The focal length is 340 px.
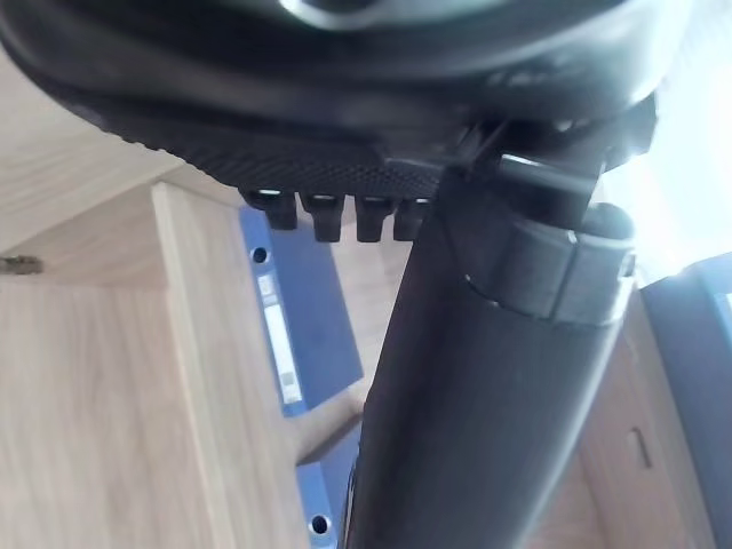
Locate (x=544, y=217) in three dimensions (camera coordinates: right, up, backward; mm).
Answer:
(22, 10, -46)

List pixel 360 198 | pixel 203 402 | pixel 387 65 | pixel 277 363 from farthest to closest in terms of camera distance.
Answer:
pixel 277 363, pixel 203 402, pixel 360 198, pixel 387 65

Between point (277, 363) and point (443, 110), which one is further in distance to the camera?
point (277, 363)

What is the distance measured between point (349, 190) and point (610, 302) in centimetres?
6.7

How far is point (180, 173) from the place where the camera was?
361 mm

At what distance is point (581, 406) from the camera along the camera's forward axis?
0.160 feet

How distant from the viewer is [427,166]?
63mm

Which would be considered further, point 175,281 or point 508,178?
point 175,281

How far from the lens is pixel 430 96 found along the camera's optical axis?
0.148ft

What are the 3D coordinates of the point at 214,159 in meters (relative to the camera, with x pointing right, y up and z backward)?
(-0.033, 0.026, -0.068)

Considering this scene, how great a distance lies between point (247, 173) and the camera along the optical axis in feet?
0.251

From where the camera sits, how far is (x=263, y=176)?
8.0cm

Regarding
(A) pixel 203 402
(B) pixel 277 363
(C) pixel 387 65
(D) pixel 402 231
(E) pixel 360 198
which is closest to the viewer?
(C) pixel 387 65

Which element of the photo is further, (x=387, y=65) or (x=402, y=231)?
(x=402, y=231)

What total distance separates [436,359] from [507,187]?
27 mm

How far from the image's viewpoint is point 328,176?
0.080 m

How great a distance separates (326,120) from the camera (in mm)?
50

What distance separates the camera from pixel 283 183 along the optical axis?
0.085 metres

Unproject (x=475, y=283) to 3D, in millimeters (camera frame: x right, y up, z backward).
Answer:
(14, 1, -48)

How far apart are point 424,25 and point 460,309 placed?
1.38 inches

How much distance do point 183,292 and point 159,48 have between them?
36.9cm

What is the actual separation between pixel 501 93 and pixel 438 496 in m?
0.059

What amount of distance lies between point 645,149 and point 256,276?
0.470 m
